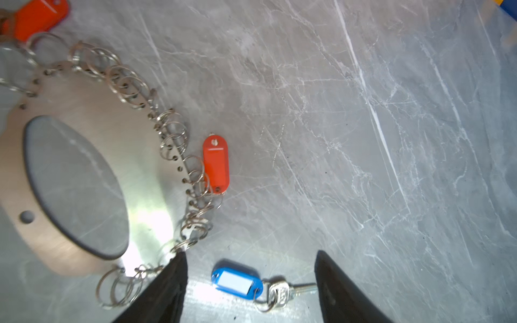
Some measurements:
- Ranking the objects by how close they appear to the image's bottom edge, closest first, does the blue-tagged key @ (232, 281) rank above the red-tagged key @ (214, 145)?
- yes
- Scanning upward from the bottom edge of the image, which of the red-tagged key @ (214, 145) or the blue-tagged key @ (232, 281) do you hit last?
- the red-tagged key
